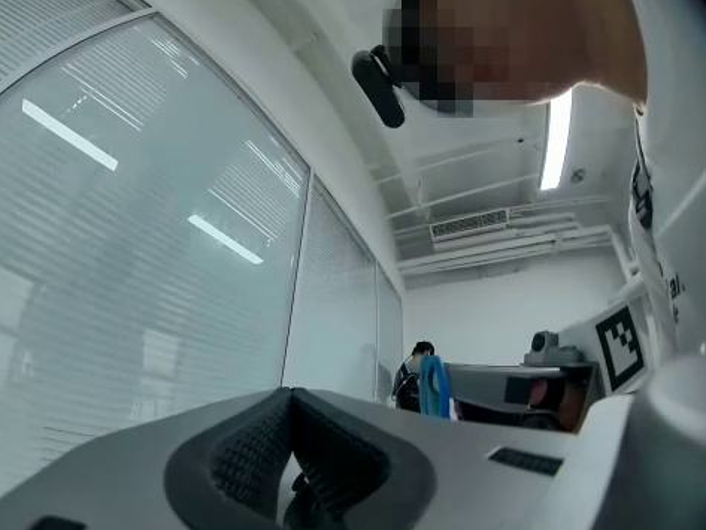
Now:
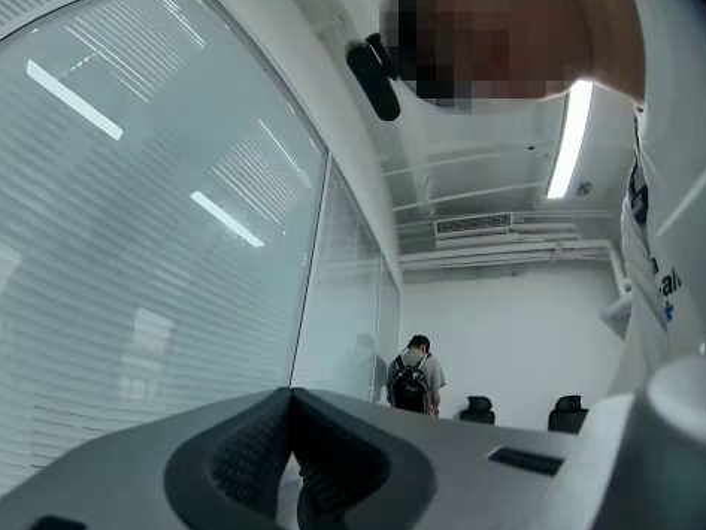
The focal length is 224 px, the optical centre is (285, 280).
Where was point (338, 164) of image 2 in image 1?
[321, 180]
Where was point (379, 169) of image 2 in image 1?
[371, 178]
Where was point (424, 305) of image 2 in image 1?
[427, 309]
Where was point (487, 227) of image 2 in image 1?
[483, 225]
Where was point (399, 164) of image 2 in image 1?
[389, 172]
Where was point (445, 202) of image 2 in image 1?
[439, 204]
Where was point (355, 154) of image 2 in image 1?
[342, 167]
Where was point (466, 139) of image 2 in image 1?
[454, 139]
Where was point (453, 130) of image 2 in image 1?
[440, 132]
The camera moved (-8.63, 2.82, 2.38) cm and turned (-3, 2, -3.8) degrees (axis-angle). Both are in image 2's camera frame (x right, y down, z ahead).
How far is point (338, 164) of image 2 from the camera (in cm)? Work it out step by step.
Match in image 1: (321, 180)
Lens distortion: too large to triangulate
Depth ≈ 112.9 cm
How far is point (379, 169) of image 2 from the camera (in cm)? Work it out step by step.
Match in image 1: (371, 178)
Lens distortion: too large to triangulate
Depth ≈ 198.3 cm
